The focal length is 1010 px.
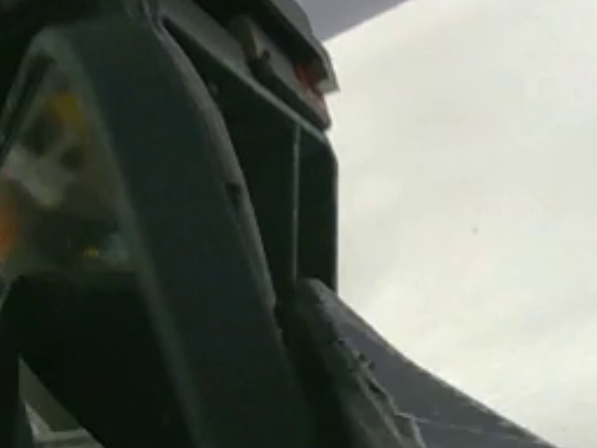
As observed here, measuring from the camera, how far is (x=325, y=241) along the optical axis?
240 mm

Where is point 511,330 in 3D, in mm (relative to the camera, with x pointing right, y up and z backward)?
(104, -52, -524)

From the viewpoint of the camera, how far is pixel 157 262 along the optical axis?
0.102 metres

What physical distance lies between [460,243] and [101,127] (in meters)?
0.474

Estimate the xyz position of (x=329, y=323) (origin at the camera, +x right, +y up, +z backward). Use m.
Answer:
(0.003, -0.012, -0.124)

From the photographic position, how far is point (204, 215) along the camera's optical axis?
10.5 centimetres

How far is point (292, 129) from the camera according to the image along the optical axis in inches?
8.55

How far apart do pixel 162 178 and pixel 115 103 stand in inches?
0.40

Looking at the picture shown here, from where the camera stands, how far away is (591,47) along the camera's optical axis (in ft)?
2.010

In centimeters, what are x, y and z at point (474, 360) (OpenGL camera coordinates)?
(8.5, -6.8, -52.2)

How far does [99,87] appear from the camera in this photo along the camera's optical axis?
10.8 cm

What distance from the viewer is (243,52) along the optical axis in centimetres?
19.9

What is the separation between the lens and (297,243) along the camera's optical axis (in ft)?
0.734

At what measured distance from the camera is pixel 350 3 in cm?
78.3
